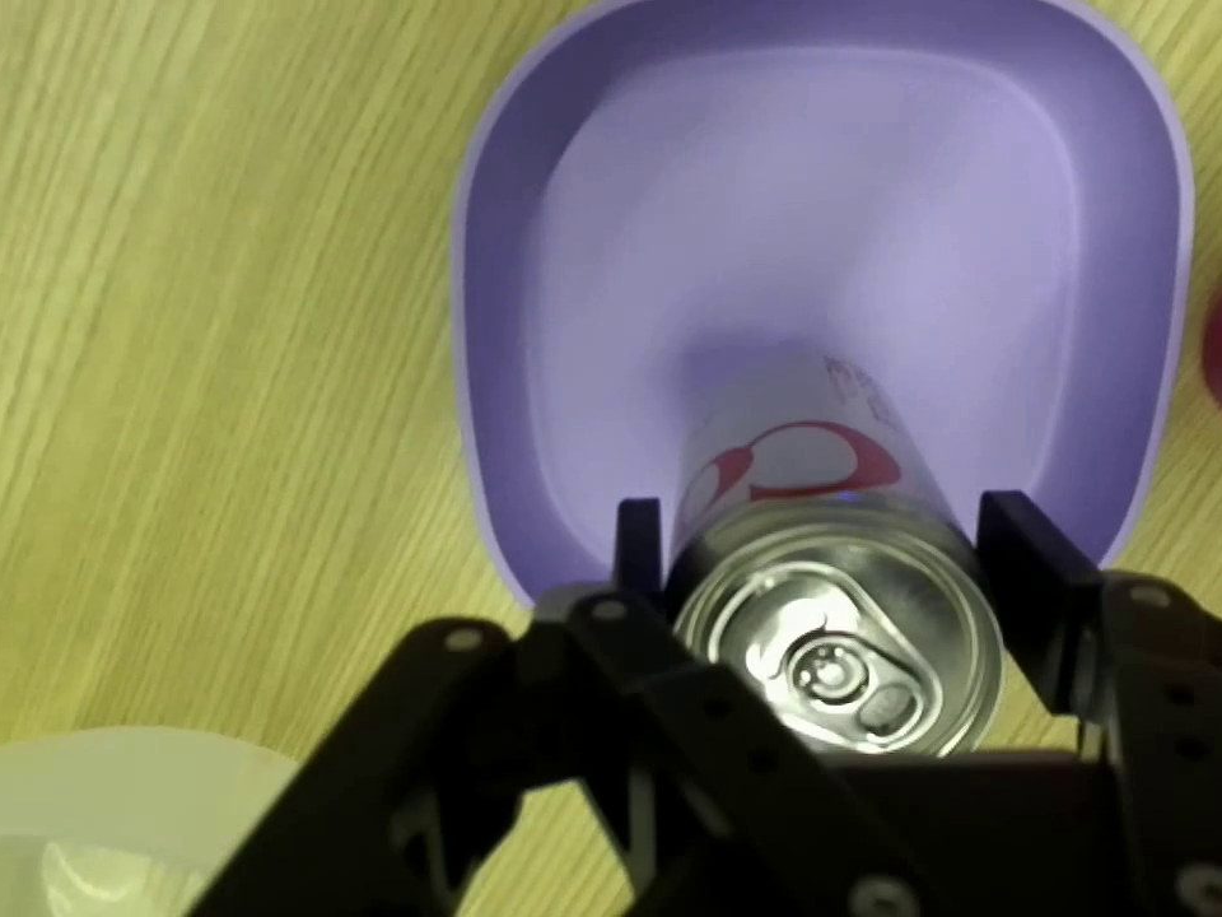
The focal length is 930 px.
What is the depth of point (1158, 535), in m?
0.291
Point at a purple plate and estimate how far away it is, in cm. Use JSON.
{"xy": [873, 180], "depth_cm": 25.0}
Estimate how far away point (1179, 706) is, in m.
0.096
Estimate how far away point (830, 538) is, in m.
0.142
